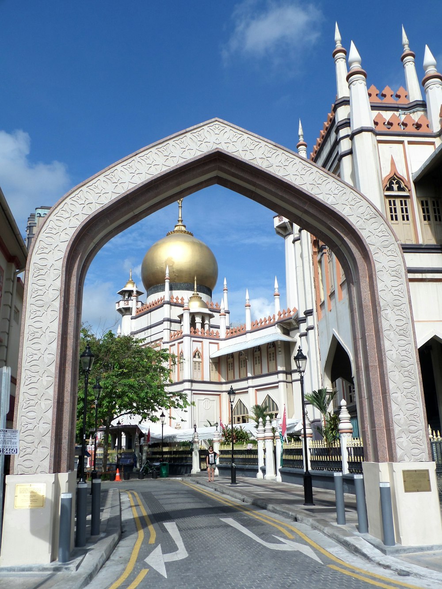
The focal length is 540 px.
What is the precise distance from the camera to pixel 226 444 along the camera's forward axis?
30422 millimetres

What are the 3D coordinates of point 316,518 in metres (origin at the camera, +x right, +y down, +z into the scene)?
(1.89, 4.43, 10.57)

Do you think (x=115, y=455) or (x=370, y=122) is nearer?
(x=370, y=122)

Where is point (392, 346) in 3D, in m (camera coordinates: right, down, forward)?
(2.90, 0.88, 9.07)

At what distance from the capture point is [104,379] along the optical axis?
29.2m

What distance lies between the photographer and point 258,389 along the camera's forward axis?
4484 centimetres

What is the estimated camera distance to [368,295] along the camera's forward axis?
953 cm

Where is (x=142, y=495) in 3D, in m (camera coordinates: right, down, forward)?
(-2.84, 7.23, 19.30)

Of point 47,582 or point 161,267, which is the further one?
point 161,267

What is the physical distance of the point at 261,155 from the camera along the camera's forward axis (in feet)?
33.2

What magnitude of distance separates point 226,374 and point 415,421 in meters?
40.5

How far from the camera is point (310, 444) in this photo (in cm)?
2059

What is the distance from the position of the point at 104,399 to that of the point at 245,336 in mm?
20207

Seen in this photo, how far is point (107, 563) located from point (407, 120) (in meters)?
18.5

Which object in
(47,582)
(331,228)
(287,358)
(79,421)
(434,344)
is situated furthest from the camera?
(287,358)

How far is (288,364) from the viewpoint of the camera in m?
43.1

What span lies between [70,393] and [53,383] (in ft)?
1.36

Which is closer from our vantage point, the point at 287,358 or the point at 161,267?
the point at 287,358

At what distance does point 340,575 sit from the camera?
6895 millimetres

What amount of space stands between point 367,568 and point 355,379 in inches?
140

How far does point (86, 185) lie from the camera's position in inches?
372

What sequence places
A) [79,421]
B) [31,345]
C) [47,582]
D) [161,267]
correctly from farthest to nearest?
1. [161,267]
2. [79,421]
3. [31,345]
4. [47,582]

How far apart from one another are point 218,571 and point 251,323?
40.5 m
